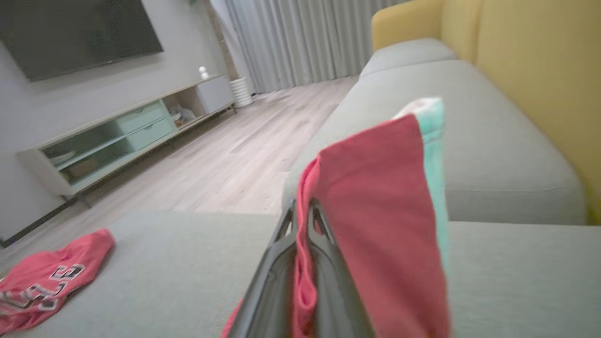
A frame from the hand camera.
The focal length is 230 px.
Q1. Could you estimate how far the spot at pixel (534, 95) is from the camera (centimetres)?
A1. Approximately 55.7 centimetres.

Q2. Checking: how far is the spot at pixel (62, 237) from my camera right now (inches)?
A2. Approximately 53.4 inches.

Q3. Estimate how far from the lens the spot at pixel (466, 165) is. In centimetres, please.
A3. Approximately 40.2 centimetres.

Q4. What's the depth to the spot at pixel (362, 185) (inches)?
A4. Approximately 4.2 inches.

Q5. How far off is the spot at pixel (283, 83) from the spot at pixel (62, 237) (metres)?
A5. Approximately 3.212 metres.

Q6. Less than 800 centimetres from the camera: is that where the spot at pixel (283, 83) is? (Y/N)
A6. Y.

